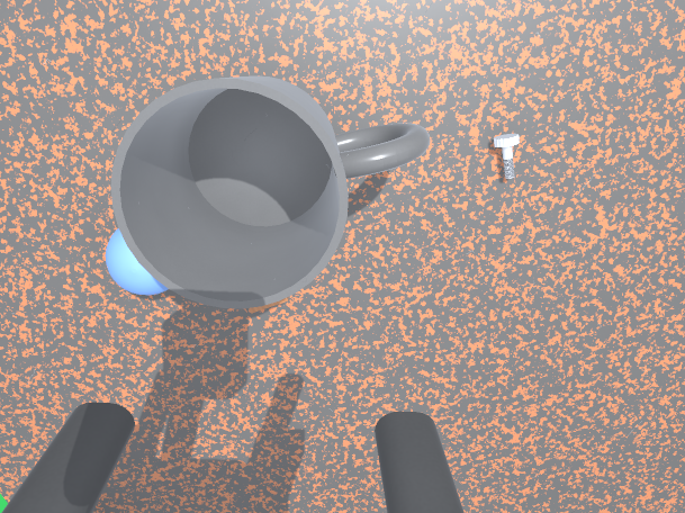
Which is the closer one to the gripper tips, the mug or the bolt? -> The mug
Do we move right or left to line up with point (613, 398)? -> Right
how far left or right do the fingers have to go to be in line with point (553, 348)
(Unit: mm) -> Right: 154 mm
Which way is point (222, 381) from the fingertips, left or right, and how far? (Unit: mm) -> Left: 45 mm
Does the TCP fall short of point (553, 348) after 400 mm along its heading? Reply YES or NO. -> NO
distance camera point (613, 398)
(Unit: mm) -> 310 mm
